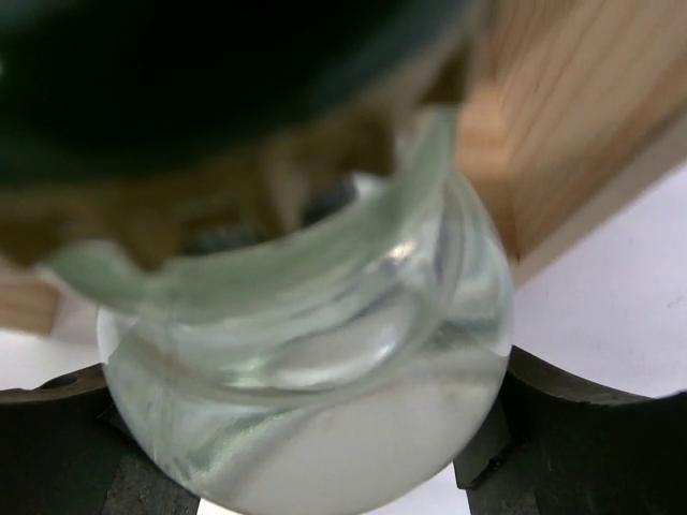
i need the depth for the surface at (647, 225)
Answer in cm. Write numbers in words.
=> Forty centimetres.
What's the range from the camera to the surface at (18, 346)? Answer in cm. Write numbers in words.
=> Thirty-nine centimetres.
Give me the range from the camera to the surface at (668, 285). Answer in cm. Write numbers in words.
=> Thirty-nine centimetres.
What depth would a depth sensor at the camera report for the surface at (29, 326)? Answer in cm. Write numbers in words.
=> Thirty-six centimetres.
